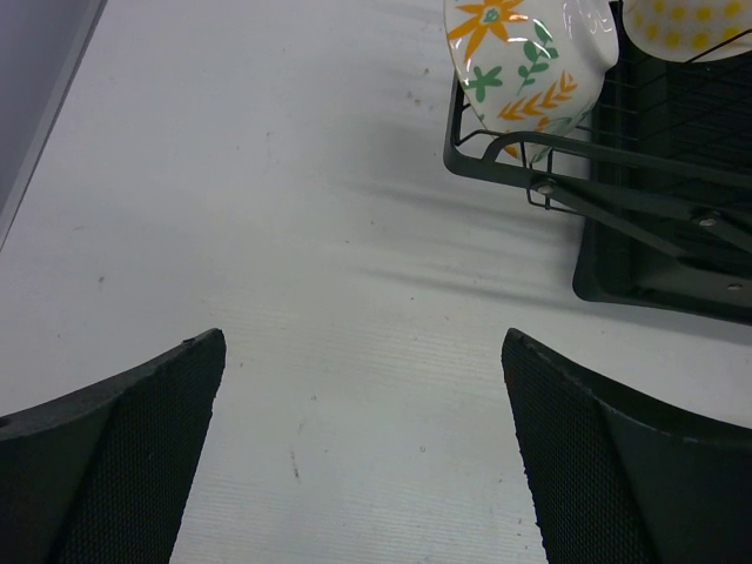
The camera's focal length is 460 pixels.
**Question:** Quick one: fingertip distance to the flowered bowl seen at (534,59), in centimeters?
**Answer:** 17.3 cm

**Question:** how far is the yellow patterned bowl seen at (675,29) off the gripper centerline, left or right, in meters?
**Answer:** right 0.203 m

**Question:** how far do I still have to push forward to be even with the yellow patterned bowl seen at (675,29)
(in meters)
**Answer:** 0.244 m

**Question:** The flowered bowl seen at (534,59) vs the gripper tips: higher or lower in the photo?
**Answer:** higher

